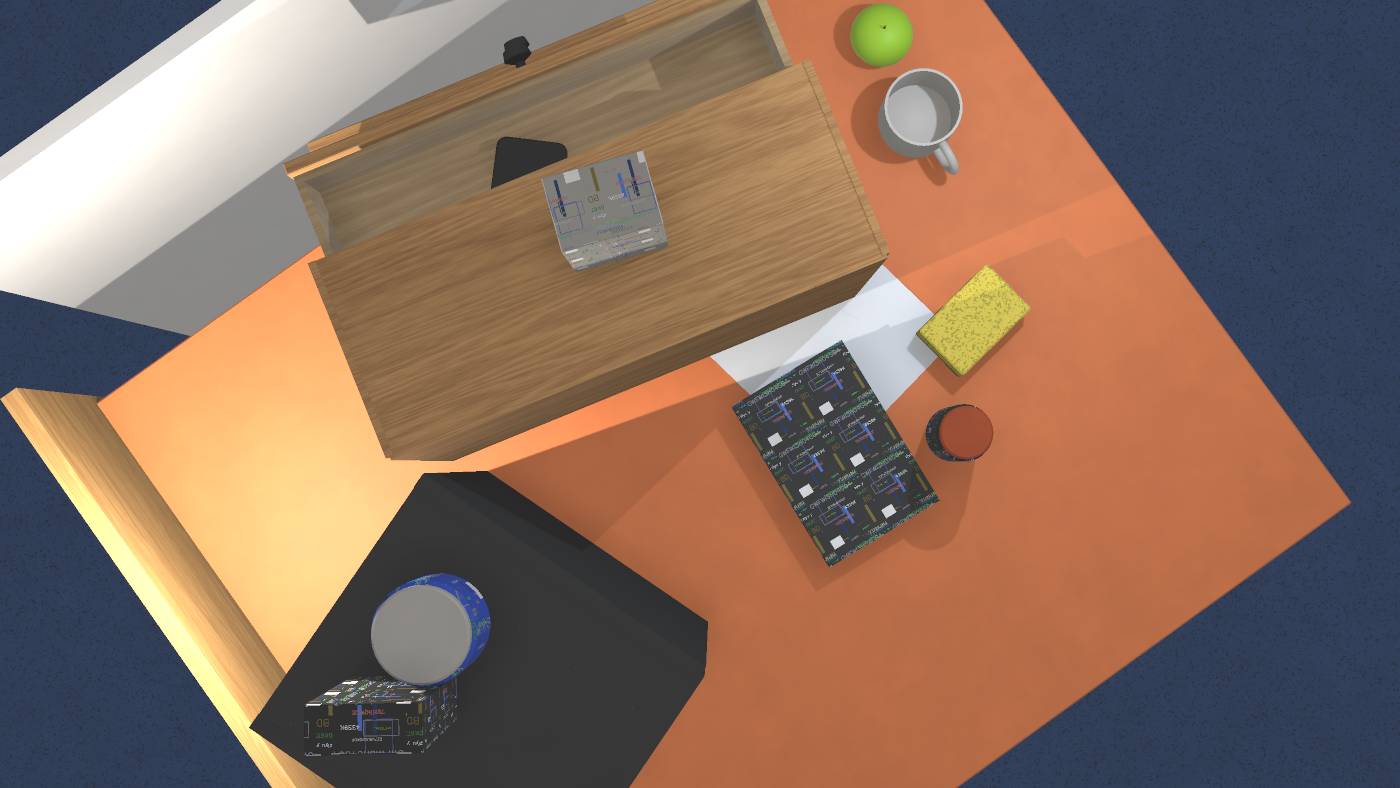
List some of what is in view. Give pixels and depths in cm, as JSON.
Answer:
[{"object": "box", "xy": [605, 211], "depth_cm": 148.8}, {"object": "book", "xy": [835, 453], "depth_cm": 200.0}]

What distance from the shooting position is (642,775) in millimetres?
2019

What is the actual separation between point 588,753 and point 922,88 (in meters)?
0.89

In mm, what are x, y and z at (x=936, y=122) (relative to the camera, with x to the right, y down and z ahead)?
(271, -311, 2040)

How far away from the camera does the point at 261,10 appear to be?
1816 mm

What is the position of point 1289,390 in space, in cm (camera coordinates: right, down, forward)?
(98.5, -0.6, 297.5)

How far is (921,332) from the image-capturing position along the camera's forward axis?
199.7cm

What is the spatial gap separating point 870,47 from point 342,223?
63.4 cm

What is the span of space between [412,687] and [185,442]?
0.68m

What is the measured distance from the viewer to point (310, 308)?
80.41 inches

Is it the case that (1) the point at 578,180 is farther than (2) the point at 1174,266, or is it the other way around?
(2) the point at 1174,266

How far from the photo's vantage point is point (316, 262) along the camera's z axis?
164.6cm

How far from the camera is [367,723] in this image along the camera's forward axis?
139.3 cm

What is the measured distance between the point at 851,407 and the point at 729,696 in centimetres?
35.6

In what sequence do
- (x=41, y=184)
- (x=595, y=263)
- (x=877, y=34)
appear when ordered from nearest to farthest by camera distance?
(x=595, y=263), (x=41, y=184), (x=877, y=34)

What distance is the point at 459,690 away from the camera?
1.58 m

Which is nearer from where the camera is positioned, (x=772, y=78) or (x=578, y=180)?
(x=578, y=180)

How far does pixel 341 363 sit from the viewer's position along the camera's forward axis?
6.692 feet
